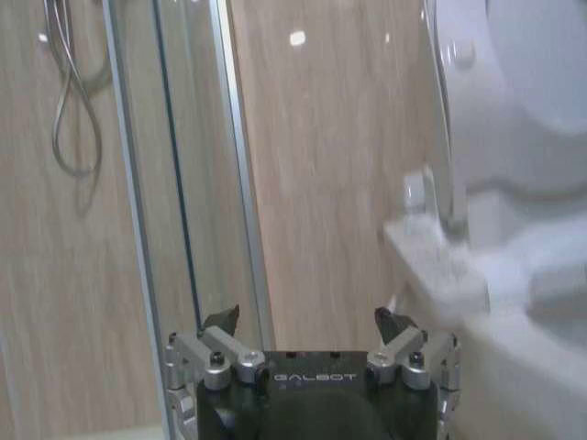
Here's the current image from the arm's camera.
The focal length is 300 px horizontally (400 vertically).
Calculate the distance from point 18,162 to point 293,335. (in centimetres) Just the number.

93.5

Need to know the nearer one: point 457,25 or point 293,335.

point 457,25

Estimate depth: point 18,162. (in centimetres) Just the number.

91.9

Give me the direct distance from point 509,247 to point 541,124. (in centimetres) Just the number.

14.7

Compared with point 509,247, is point 77,404 closer to the camera? Return a boolean.

False

Pick the farther one: point 415,60 or point 541,124.

point 415,60

Point 77,404 and point 415,60: distance in centimetres? Just the number.

124.0

